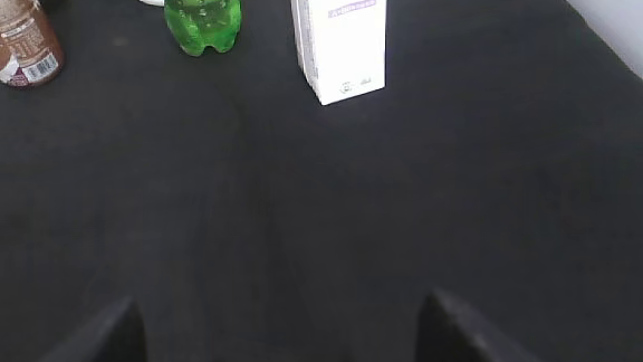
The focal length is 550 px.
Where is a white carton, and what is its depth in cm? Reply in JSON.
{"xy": [338, 10], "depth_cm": 33.9}
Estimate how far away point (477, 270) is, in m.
0.298
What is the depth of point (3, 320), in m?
0.309
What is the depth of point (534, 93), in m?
0.369
